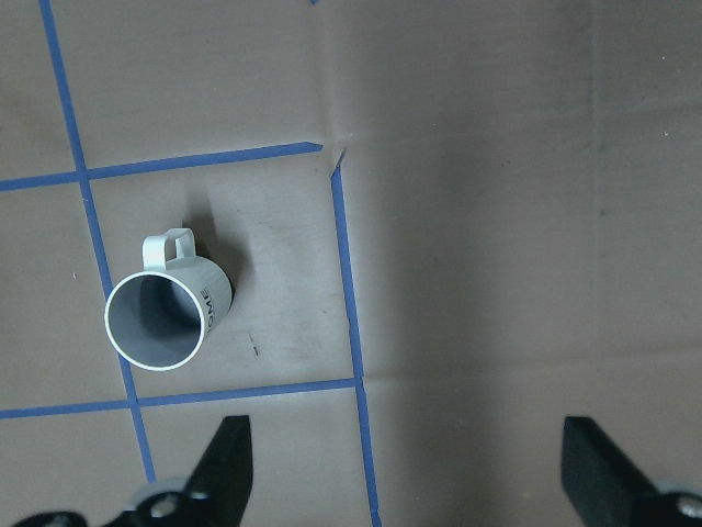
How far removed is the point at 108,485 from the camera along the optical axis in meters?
0.558

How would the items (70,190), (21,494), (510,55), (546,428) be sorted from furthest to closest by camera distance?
(21,494)
(546,428)
(70,190)
(510,55)

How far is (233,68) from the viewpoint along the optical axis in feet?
1.503

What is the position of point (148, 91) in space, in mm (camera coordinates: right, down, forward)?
(-188, -159, 465)

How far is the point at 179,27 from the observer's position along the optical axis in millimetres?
452

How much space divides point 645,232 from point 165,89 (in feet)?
1.523

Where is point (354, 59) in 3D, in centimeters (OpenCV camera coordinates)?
(0.1, -18.3, 45.3)

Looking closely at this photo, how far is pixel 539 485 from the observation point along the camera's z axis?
539 mm

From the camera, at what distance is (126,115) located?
1.544 feet

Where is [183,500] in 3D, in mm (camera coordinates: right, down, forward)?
(-35, 49, 106)

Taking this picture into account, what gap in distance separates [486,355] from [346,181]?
22.1cm

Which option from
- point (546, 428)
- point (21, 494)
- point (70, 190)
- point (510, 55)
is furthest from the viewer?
point (21, 494)

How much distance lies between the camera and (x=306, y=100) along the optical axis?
0.462 metres

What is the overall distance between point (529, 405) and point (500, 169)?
0.240m

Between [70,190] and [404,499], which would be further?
[404,499]

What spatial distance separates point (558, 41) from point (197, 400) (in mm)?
488

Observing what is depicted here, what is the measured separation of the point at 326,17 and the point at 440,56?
106mm

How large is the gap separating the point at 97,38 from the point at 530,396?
1.753 feet

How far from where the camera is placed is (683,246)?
1.568 ft

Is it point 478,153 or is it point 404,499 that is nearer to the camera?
point 478,153

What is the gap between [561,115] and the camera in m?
0.456

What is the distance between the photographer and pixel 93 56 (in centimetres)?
46.0

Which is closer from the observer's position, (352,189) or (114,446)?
(352,189)
